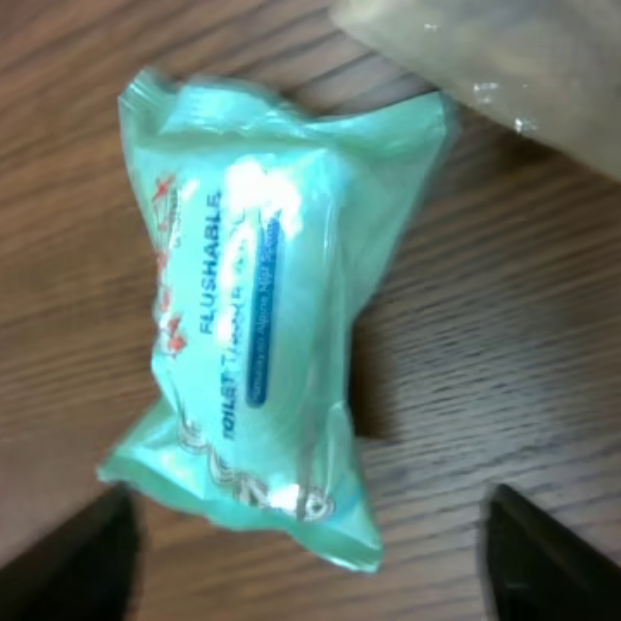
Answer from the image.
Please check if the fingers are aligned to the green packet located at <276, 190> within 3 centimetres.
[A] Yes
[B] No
[B]
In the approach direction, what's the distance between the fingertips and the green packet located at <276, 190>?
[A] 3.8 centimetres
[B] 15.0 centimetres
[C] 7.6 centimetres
[A]
